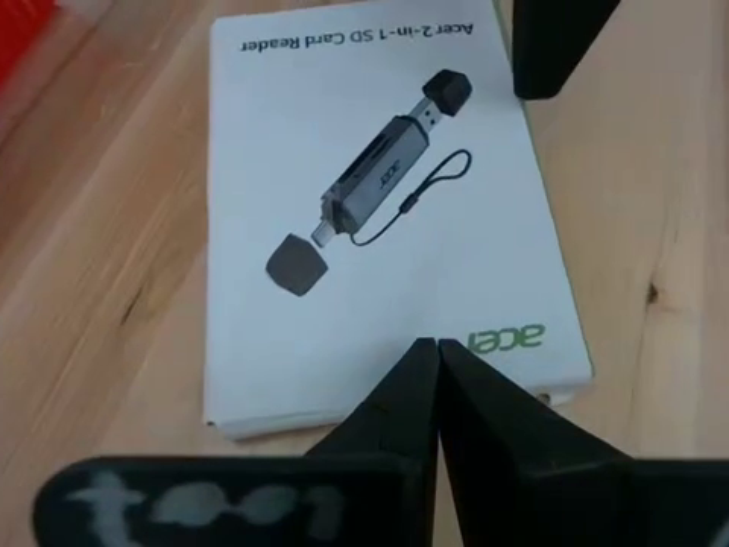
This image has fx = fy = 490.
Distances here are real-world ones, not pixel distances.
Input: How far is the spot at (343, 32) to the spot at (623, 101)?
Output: 3.1 in
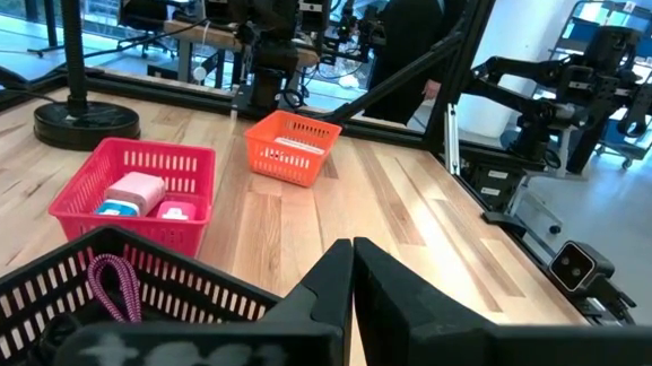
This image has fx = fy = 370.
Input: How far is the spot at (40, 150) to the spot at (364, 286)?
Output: 20.3 in
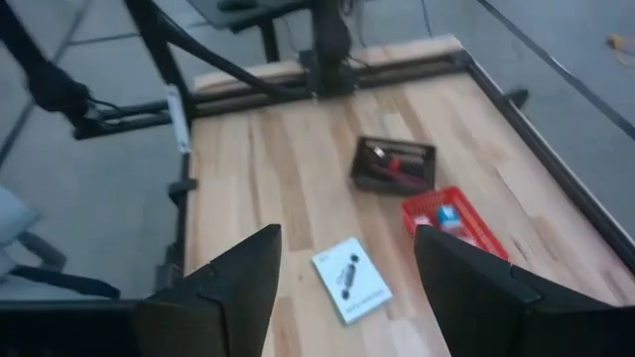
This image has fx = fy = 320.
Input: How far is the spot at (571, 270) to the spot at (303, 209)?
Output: 18.4 in
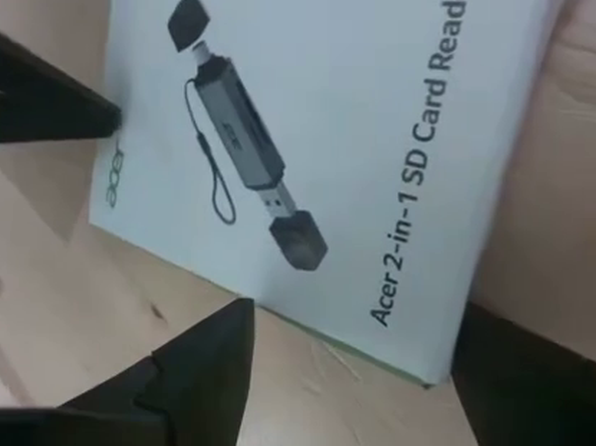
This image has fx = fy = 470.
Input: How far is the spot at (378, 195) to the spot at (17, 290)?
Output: 6.2 in
